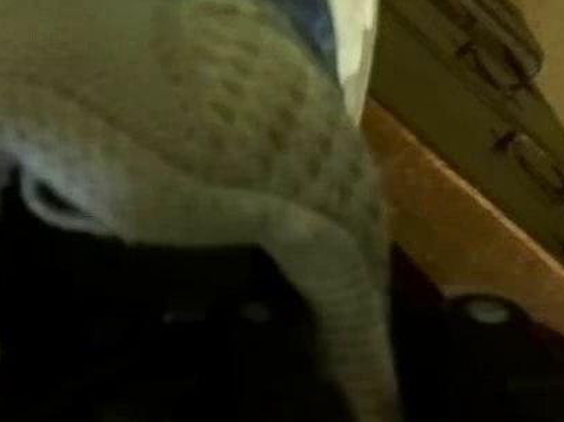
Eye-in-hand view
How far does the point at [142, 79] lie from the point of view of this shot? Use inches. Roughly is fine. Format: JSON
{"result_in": 5}
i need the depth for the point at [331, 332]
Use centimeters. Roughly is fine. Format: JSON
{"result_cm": 13}
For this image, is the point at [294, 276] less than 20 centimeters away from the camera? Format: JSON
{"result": true}
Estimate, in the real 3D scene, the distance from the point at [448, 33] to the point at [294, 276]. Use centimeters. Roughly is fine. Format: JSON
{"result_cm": 83}
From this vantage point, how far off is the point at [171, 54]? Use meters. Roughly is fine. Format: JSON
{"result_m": 0.12}
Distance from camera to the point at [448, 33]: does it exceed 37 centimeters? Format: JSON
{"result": true}
